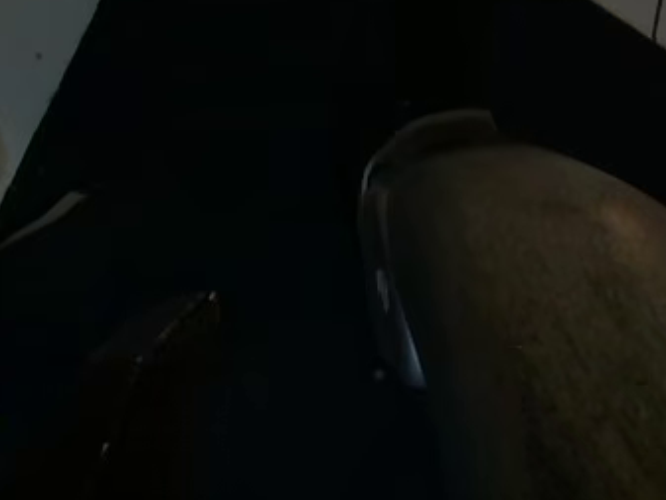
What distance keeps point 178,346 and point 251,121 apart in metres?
0.517

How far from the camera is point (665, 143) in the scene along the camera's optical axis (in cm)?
61.4

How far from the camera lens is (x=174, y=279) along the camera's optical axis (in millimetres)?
629

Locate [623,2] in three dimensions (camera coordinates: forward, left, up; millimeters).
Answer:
(589, -224, 190)

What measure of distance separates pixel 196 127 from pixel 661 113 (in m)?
0.363

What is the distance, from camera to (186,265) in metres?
0.627

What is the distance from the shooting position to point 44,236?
2.043 ft

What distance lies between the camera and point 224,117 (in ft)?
1.960

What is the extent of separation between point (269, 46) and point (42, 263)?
0.243m

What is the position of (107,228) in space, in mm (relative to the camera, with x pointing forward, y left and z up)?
(621, 171, 16)

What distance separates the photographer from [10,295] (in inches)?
24.96

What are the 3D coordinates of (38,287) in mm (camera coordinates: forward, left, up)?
(633, 227, -29)

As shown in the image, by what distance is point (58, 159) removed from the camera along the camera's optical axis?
0.608 m

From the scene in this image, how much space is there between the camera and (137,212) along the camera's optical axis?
61.8 centimetres

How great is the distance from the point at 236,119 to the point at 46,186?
153 millimetres

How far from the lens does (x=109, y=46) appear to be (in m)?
0.588
